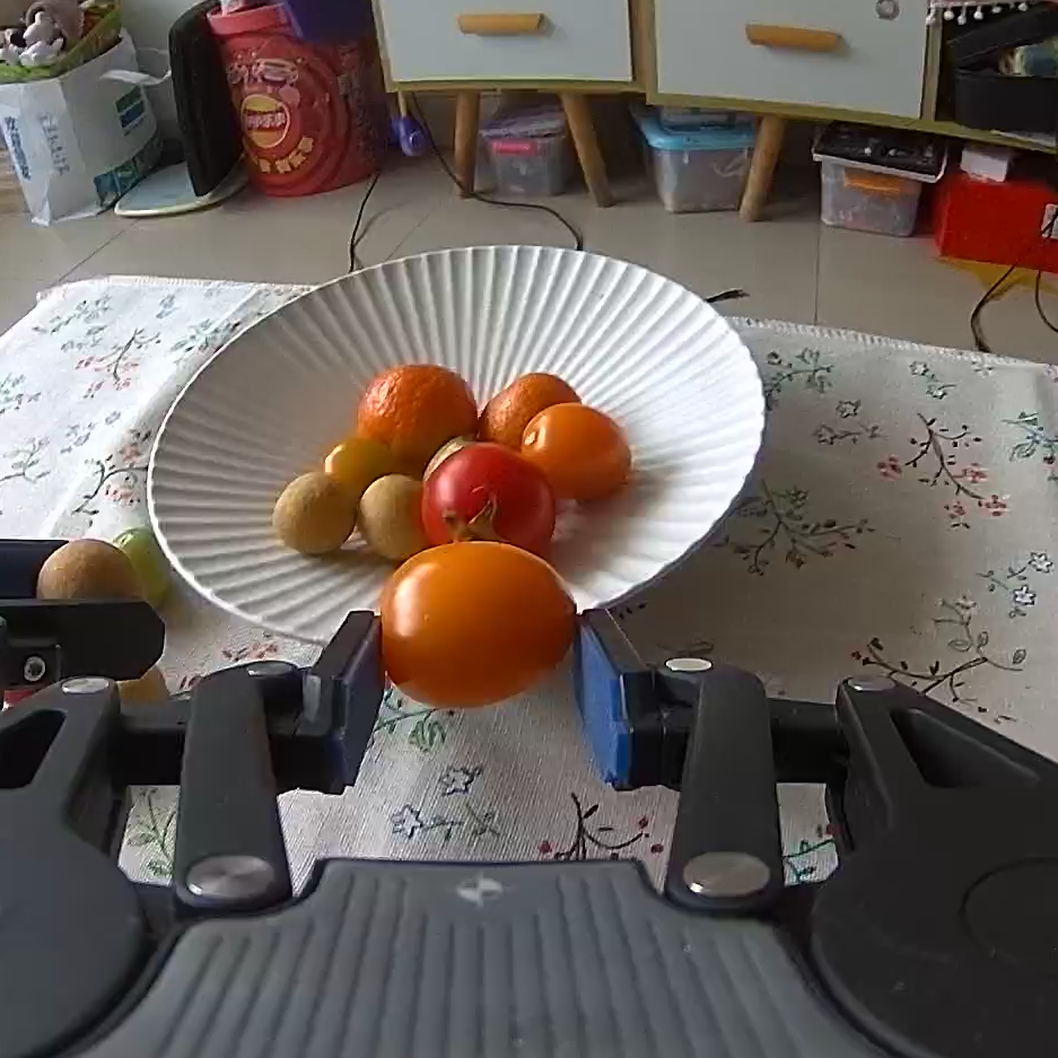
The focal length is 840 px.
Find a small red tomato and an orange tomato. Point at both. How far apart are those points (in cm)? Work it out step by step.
Small red tomato: pixel (486, 490), depth ≈ 22.3 cm
Orange tomato: pixel (480, 618), depth ≈ 13.7 cm
Gap in the image plane ≈ 1.6 cm
Depth gap = 22.3 - 13.7 = 8.6 cm
Straight-line distance = sqrt(gap in the image plane^2 + depth gap^2) = sqrt(1.6^2 + 8.6^2) = 8.7 cm
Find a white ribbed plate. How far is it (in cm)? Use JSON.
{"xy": [630, 338], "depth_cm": 31.7}
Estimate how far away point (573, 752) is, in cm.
22.0
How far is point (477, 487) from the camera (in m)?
0.228
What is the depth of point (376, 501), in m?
0.252
